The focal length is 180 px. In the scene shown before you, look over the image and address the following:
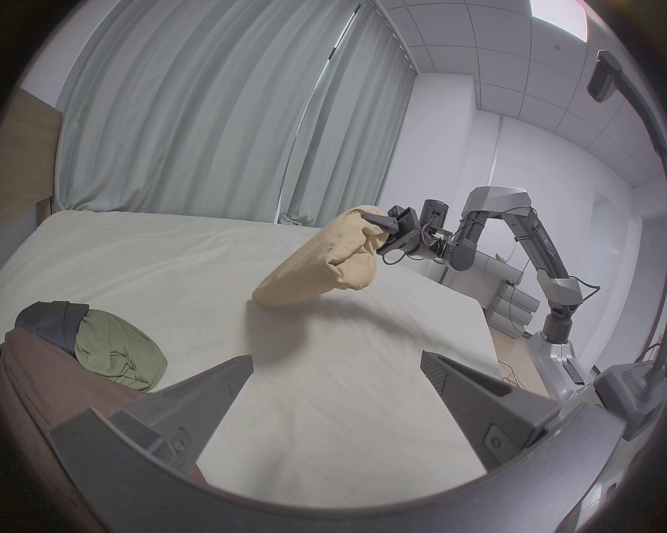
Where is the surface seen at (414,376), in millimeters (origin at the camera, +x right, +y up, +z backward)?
(151, -206, -289)

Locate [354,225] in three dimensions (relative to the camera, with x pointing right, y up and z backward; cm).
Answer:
(2.7, 5.4, -23.0)

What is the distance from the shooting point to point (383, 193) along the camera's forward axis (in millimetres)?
2130

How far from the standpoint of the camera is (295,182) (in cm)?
130.5

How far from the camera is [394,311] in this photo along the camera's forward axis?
51.2 cm

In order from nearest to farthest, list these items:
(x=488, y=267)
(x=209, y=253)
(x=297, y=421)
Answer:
(x=297, y=421)
(x=209, y=253)
(x=488, y=267)

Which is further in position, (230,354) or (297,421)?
(230,354)

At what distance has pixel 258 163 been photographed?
1.029m

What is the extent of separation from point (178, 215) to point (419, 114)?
2738mm

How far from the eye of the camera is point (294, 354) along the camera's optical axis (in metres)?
0.269

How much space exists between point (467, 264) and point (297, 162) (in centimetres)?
130.8

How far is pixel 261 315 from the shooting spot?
0.328 meters

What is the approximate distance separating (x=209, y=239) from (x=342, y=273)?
2.105ft

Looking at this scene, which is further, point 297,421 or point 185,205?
point 185,205

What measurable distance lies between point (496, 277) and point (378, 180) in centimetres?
206.9

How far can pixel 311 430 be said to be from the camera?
0.164 metres

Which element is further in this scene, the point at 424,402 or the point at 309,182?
the point at 309,182

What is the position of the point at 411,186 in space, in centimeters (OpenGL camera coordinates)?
(94.0, 97.3, -196.4)

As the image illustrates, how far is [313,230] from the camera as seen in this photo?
1.492 metres

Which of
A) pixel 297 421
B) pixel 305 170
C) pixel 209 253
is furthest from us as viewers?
pixel 305 170

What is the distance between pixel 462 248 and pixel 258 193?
122.6 cm

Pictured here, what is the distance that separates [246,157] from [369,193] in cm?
143.5

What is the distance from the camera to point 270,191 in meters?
1.194
